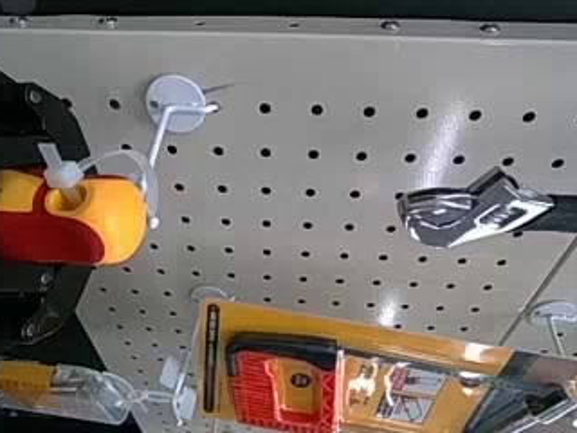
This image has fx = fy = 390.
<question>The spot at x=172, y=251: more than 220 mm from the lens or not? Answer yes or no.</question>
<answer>yes</answer>
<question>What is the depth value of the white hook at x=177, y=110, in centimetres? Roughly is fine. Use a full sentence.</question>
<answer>The range from the camera to the white hook at x=177, y=110 is 21 cm.</answer>
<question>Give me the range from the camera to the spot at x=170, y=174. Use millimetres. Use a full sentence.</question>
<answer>The distance between the lens and the spot at x=170, y=174 is 250 mm.</answer>
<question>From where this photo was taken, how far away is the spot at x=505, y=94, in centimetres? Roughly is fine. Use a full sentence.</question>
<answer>The camera is separated from the spot at x=505, y=94 by 21 cm.</answer>
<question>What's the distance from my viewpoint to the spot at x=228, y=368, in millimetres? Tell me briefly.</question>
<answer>The depth of the spot at x=228, y=368 is 254 mm.</answer>
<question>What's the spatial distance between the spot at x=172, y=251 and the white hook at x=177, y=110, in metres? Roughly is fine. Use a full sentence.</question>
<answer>Taking depth into account, the spot at x=172, y=251 and the white hook at x=177, y=110 are 0.12 m apart.</answer>
